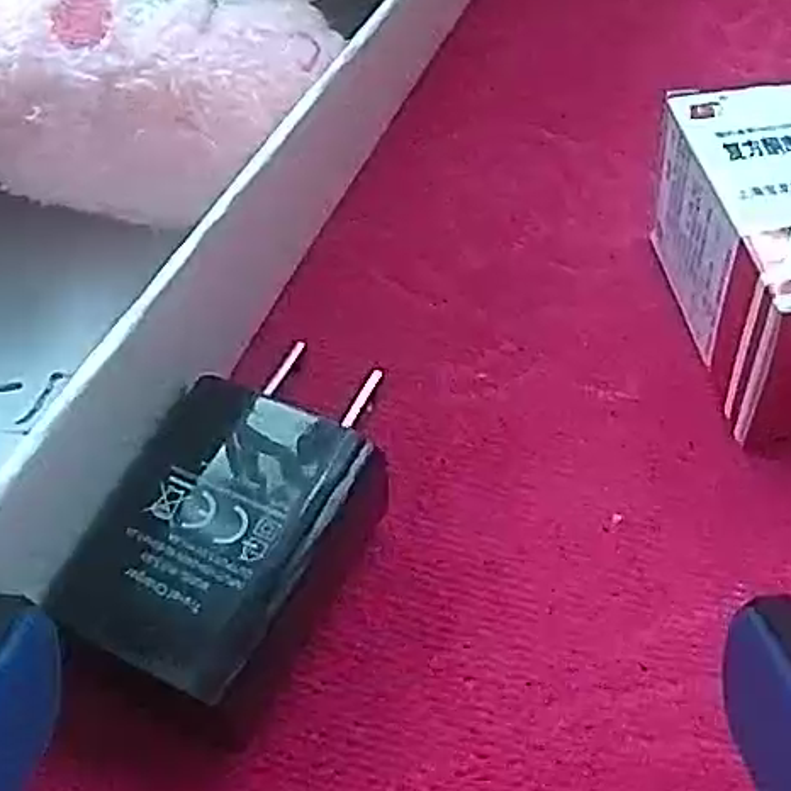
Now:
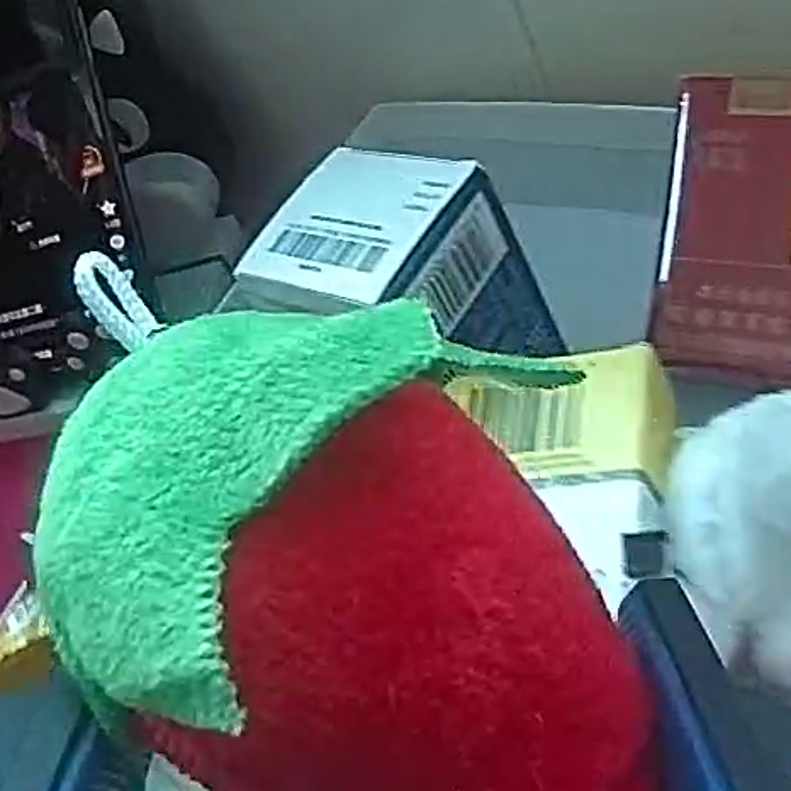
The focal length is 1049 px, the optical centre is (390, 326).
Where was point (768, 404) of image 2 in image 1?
out of view
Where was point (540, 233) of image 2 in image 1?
out of view
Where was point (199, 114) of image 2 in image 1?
out of view
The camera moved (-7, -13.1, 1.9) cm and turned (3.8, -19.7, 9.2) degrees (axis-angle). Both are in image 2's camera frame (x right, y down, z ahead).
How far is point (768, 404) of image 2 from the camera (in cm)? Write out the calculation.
Match in image 1: out of view, so can't triangulate
Depth by eye ~ 19.8 cm
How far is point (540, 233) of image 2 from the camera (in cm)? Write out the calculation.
Match in image 1: out of view, so can't triangulate
Depth by eye ~ 35.4 cm
